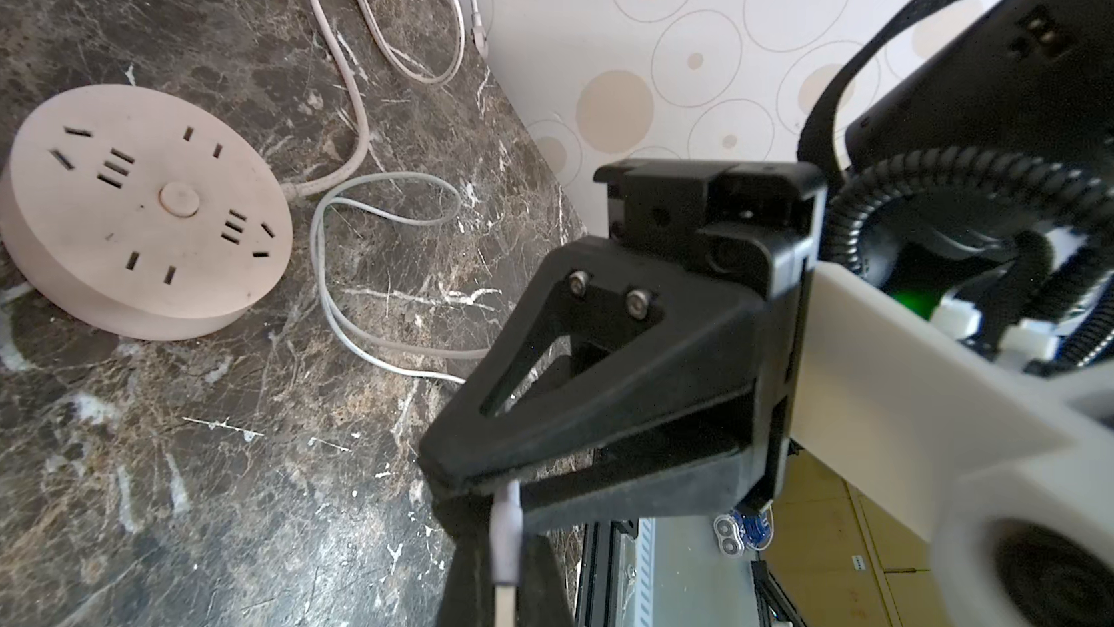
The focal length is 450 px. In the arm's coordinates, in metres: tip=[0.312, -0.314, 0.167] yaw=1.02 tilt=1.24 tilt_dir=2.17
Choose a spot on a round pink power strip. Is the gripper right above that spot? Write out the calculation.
Round pink power strip: at (139, 202)
Spot straight below the gripper: (207, 583)
Error right in the image ≈ -0.077 m
Error up in the image ≈ 0.120 m
Image right, in the arm's axes = (cos(yaw), sin(yaw)) = (cos(1.02), sin(1.02)) = (0.523, 0.852)
Image up, in the arm's axes = (-sin(yaw), cos(yaw)) = (-0.852, 0.523)
Move = error right · image right + error up · image up = -0.077 · (0.523, 0.852) + 0.120 · (-0.852, 0.523) = (-0.143, -0.003) m
New position = tip + move = (0.312, -0.314) + (-0.143, -0.003) = (0.169, -0.317) m
Distance to move = √((-0.143)² + (-0.003)²) = 0.143 m
Lined up (within 0.02 m)? 0.143 ≥ 0.02, so no
